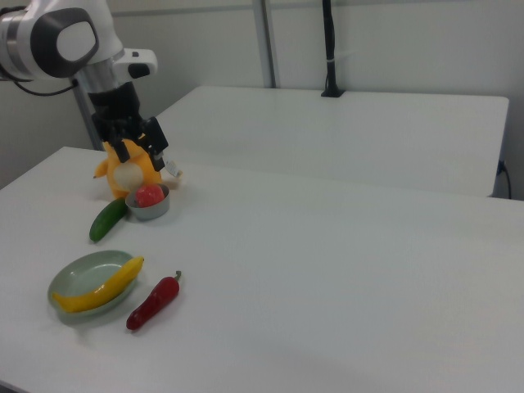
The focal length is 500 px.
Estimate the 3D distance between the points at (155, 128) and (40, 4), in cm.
25.4
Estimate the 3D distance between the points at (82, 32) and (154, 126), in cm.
19.6
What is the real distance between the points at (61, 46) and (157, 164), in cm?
27.4
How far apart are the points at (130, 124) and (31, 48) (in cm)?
22.1
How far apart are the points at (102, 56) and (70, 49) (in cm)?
8.3
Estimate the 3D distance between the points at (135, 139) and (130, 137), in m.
0.01
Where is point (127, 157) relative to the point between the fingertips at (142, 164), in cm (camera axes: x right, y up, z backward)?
-3.4, 1.4, -2.3
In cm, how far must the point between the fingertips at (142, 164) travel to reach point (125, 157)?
4.3
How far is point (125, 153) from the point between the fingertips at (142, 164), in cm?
4.5
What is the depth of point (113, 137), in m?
0.89
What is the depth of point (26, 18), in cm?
66.6
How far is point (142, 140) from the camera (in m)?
0.86
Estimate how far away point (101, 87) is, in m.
0.79
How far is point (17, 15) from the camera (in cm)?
68.2
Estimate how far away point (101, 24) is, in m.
0.74
